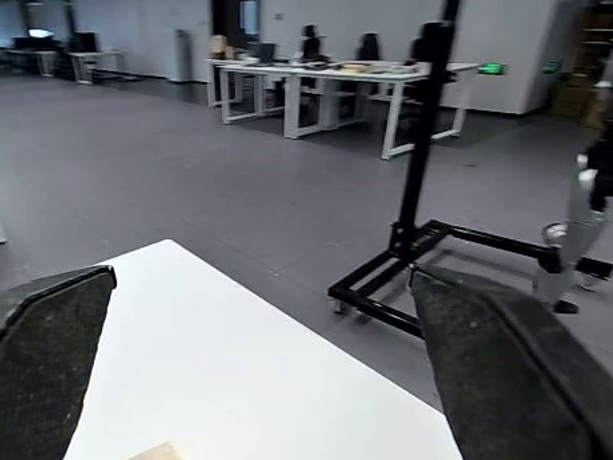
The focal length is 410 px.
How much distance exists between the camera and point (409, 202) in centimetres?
179.2

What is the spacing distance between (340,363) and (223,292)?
23.2 centimetres

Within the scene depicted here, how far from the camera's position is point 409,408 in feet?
1.49

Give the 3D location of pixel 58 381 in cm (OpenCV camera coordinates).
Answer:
(-4.6, 2.8, 7.0)

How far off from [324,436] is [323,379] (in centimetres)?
7.6

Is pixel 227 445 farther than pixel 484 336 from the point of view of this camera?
Yes

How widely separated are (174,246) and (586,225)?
51.54 inches

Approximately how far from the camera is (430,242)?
2.06 meters

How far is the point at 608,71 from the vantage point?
49.52 inches

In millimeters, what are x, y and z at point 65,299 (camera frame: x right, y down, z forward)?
(-48, 14, 76)

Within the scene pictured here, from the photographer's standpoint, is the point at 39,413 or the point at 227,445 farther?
the point at 227,445

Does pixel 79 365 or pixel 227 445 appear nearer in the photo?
pixel 79 365

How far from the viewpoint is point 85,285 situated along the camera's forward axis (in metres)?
0.08

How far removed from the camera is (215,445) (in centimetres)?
40.4

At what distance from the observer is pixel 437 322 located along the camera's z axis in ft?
0.29

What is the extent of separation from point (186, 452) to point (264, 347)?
0.17 meters

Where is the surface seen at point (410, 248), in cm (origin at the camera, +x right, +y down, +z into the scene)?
(46.7, 8.6, 190.5)

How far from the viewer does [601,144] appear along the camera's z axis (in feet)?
4.34

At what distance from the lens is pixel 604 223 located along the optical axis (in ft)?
4.58

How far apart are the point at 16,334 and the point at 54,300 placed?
0.038ft

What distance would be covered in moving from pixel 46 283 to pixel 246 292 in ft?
1.90
